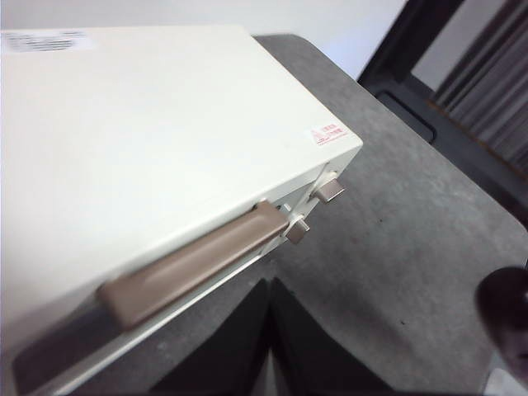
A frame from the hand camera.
Question: Under 8 cm from my fingertips to the beige handle at (194, 264)?
Answer: no

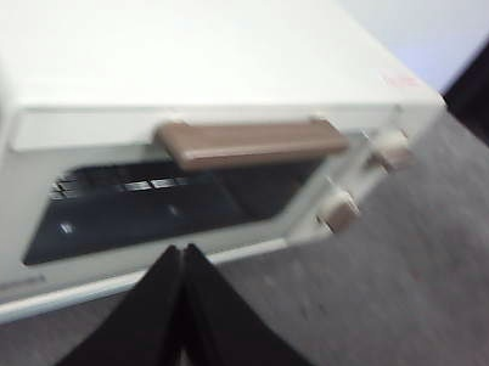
Question: Under 10 cm from my fingertips to the oven at (125, 78)?
Answer: no

